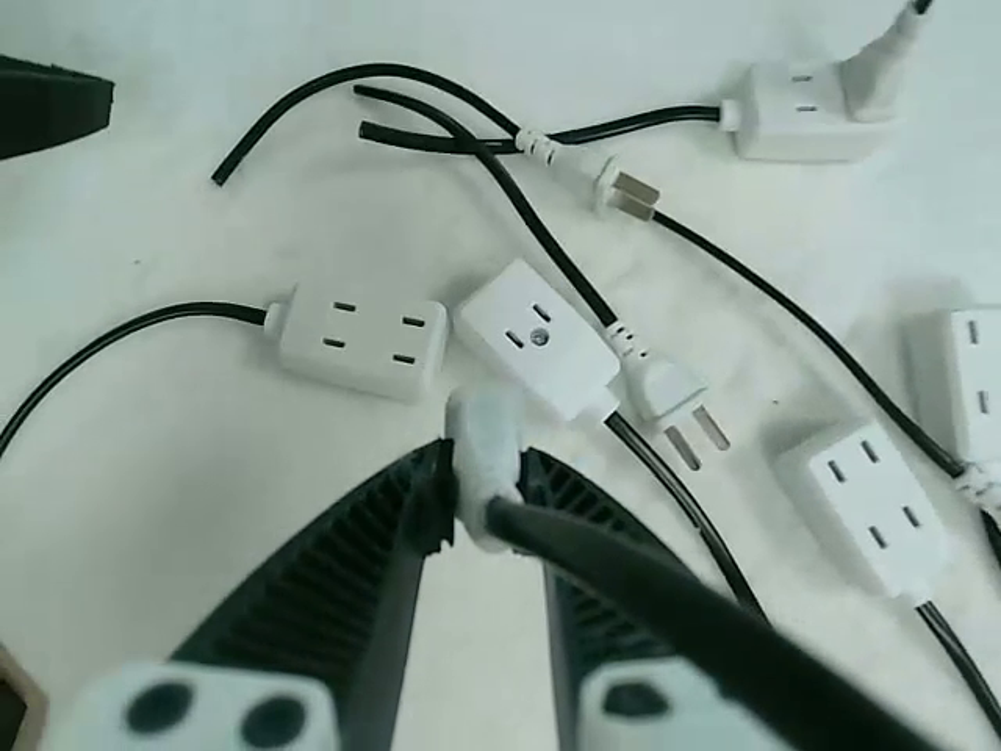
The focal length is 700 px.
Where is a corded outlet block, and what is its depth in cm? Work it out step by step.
Position in the image: (351, 332)
Endpoints: (266, 319), (442, 356)
Span in pixels = sqrt((442 - 266)^2 + (356 - 319)^2) = 180 px
Actual span ≈ 5.8 cm
Distance from the camera = focal length * actual span / span in pixels = 700 * 5.8 / 180 = 22.6 cm
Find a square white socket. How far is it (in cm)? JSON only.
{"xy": [532, 338], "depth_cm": 21.7}
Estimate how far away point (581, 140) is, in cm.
25.3
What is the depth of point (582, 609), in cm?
9.2
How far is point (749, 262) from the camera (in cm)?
24.8
